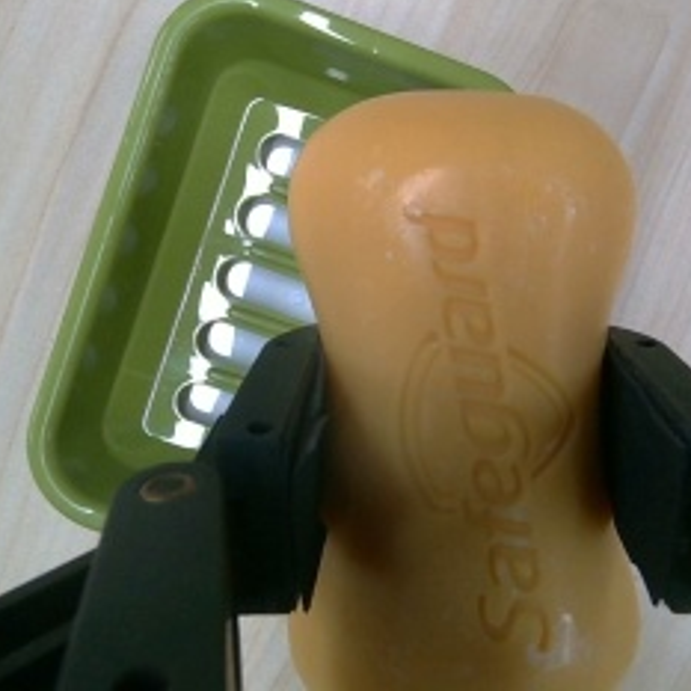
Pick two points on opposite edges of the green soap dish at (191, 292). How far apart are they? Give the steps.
Actual span ≈ 11.8 cm
Edge pixels: (31, 420), (361, 23)
Apparent span = sqrt((361 - 31)^2 + (420 - 23)^2) = 516 px
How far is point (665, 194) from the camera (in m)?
0.19
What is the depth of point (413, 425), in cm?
8.3
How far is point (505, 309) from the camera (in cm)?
8.1
